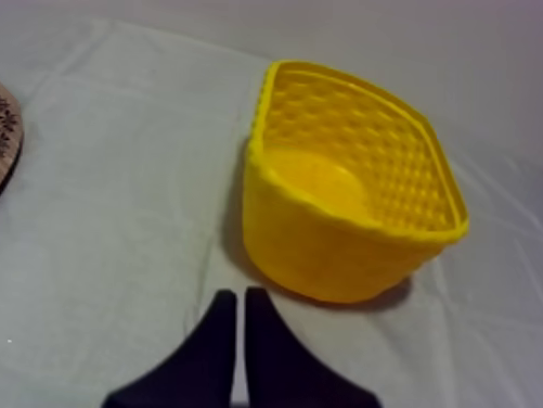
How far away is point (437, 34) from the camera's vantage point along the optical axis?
0.575 m

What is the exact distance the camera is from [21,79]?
0.410 m

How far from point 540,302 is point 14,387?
539mm

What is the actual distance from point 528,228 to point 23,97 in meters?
0.679

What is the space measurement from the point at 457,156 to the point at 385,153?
236mm

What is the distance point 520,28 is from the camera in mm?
550

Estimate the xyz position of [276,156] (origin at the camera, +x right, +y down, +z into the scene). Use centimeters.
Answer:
(0.6, -5.0, 44.6)

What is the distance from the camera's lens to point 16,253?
27.1cm

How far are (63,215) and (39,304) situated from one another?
0.083m

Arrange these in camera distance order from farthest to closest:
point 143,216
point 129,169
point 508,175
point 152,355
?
point 508,175 > point 129,169 > point 143,216 > point 152,355

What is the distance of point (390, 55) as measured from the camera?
604mm

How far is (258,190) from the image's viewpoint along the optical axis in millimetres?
276

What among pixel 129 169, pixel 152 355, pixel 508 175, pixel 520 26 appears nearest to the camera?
pixel 152 355

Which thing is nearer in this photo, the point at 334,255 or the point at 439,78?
the point at 334,255

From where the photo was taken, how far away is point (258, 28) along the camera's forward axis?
23.27 inches

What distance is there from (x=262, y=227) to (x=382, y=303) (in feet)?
0.457

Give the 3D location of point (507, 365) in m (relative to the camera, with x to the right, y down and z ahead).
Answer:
(0.235, 0.158, 0.348)

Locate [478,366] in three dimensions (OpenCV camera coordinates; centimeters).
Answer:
(19.3, 15.0, 33.7)

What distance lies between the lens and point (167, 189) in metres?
0.368

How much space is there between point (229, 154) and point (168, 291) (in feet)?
0.582

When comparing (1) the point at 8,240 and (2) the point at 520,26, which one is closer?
(1) the point at 8,240

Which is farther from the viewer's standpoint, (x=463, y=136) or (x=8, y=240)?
(x=463, y=136)

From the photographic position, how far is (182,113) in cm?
45.3
